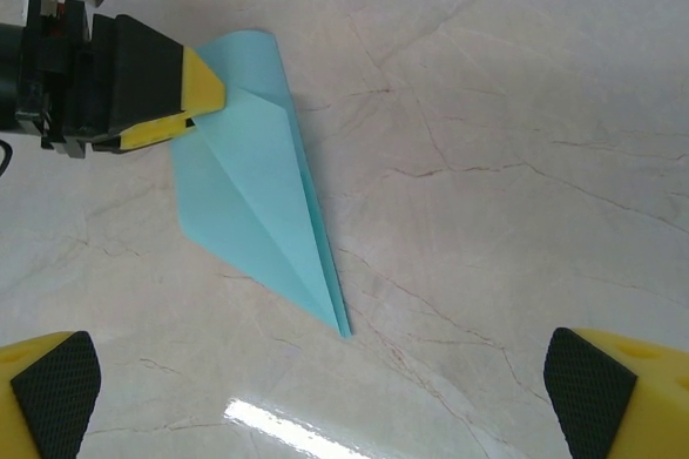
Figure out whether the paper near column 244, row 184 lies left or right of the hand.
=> left
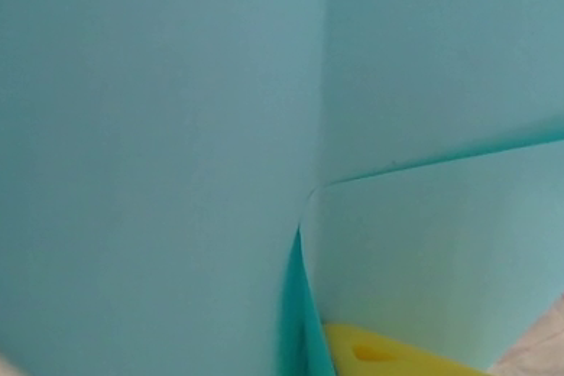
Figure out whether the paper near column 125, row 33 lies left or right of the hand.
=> left
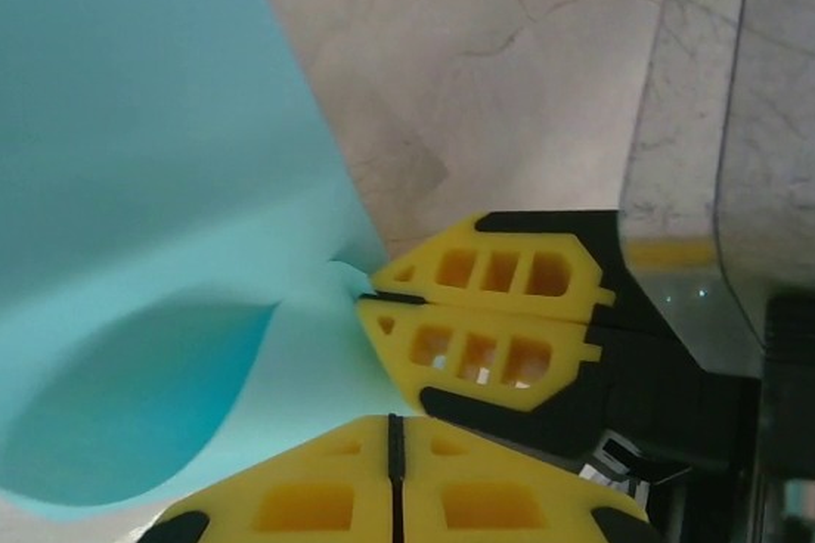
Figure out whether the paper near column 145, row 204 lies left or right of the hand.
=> left
